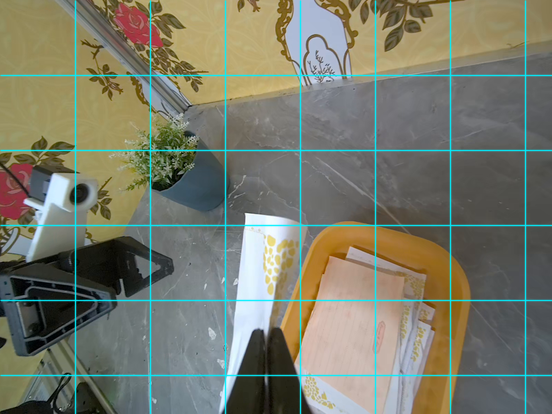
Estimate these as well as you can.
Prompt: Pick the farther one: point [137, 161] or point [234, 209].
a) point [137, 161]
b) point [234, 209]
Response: b

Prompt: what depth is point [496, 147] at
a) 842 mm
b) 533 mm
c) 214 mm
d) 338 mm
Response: d

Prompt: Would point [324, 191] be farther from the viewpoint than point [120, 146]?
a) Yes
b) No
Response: b

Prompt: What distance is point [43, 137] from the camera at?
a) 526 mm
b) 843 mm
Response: a

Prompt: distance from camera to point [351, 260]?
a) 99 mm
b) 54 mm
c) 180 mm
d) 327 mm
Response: d

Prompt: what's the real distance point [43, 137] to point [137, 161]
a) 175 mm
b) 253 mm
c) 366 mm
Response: c

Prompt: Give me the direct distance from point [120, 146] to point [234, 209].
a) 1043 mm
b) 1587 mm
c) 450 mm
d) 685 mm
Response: c

